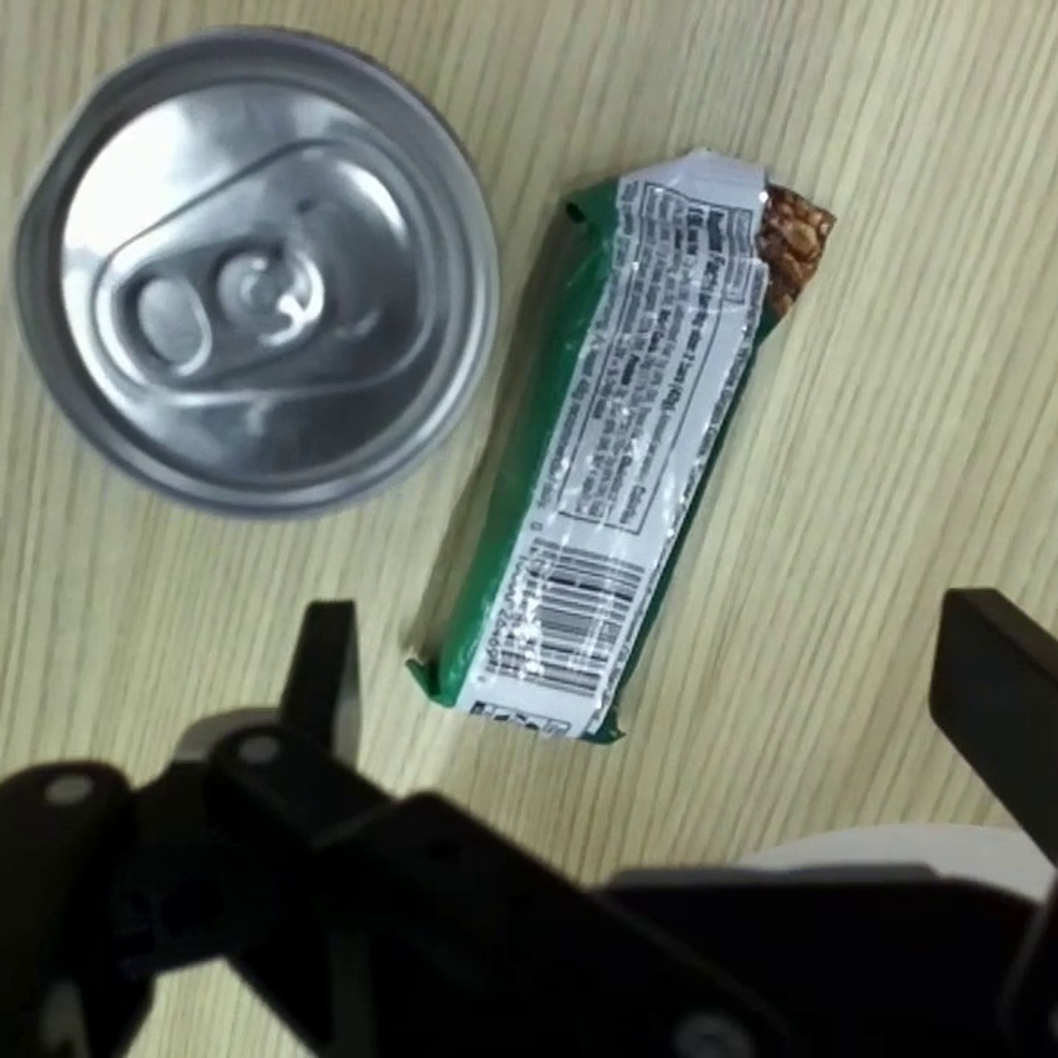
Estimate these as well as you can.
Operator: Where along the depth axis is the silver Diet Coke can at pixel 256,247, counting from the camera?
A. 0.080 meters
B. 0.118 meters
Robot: B
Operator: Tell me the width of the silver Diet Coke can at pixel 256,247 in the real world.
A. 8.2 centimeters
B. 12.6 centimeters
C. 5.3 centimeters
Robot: C
